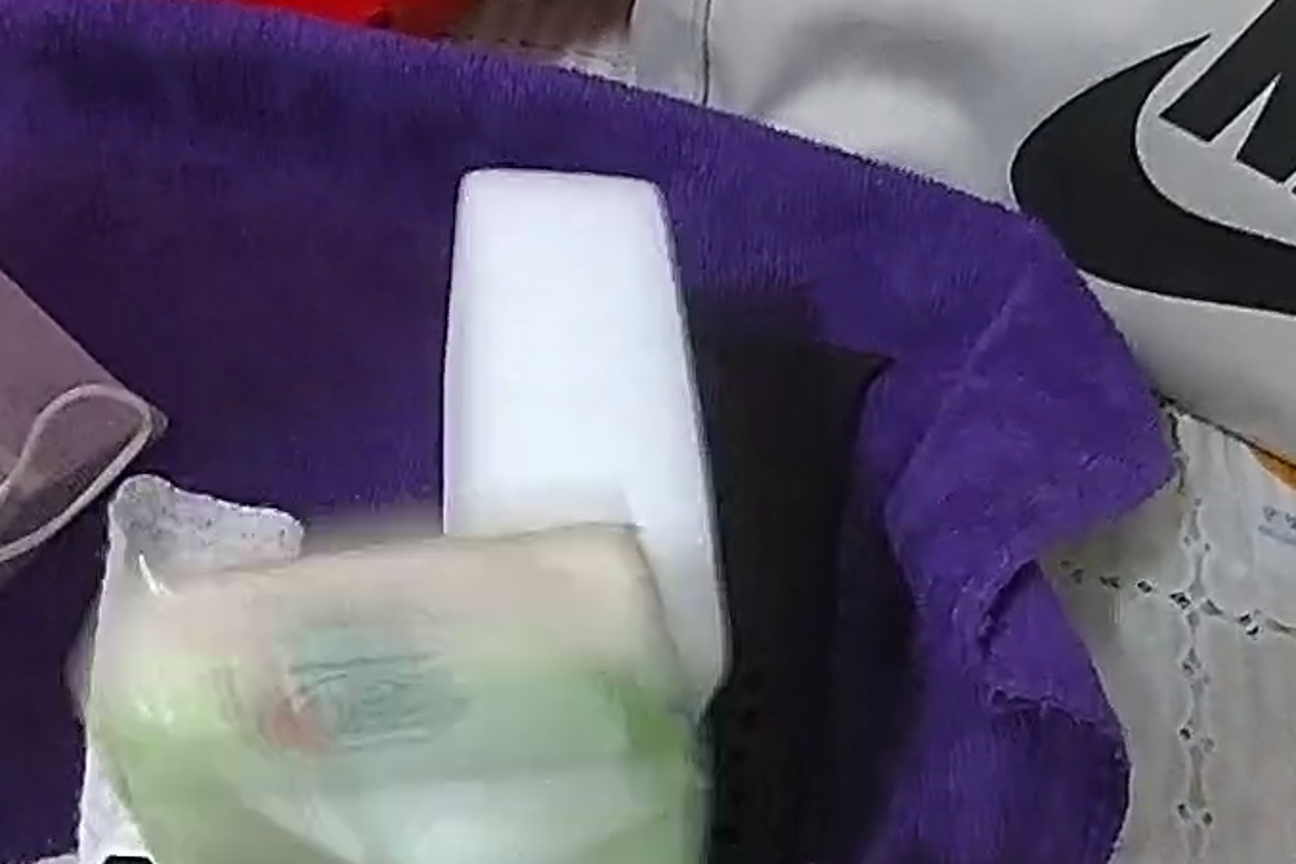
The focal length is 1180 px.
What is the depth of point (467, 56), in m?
0.208
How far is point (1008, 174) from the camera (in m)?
0.183
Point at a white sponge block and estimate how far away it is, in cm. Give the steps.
Location: (570, 371)
Edges: (444, 457), (702, 428)
Size in the image = sqrt((702 - 444)**2 + (457 - 428)**2) = 260 px
True size ~ 3.3 cm
Depth = focal length * true size / size in the image = 1180 * 3.3 / 260 = 15.0 cm
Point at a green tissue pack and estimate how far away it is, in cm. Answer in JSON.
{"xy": [436, 811], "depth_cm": 10.9}
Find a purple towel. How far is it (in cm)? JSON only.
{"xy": [264, 180], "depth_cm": 23.2}
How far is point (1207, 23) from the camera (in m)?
0.147
